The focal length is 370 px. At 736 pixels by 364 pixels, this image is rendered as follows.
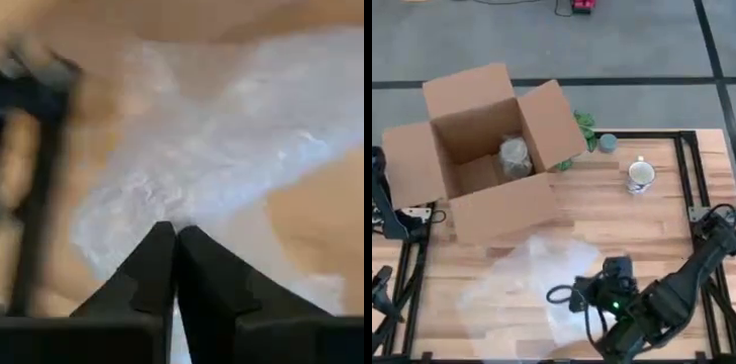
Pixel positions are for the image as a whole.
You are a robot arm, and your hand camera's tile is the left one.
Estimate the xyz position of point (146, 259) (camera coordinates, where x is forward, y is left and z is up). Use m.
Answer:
(0.078, 0.008, -0.016)

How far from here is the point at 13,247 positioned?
61.1 centimetres

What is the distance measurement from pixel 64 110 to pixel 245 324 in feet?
1.98

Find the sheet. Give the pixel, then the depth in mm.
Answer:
[270,128], 403 mm

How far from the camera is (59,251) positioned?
56.6 cm

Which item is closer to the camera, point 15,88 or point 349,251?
point 349,251

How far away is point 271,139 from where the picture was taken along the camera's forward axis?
0.40 m

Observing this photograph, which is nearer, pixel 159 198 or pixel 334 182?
pixel 334 182

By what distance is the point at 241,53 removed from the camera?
1.448ft

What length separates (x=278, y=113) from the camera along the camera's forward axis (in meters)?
0.40

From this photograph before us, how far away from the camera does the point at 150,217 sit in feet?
1.55

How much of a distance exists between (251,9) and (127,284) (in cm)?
44.4

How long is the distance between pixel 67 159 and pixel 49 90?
4.49 inches

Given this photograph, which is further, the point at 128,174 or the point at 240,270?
the point at 128,174

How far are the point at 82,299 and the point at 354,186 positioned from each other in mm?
376

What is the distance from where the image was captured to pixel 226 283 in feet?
0.23

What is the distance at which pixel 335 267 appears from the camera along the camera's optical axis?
34.6cm

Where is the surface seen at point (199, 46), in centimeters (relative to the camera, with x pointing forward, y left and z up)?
(47.9, -2.2, 17.3)
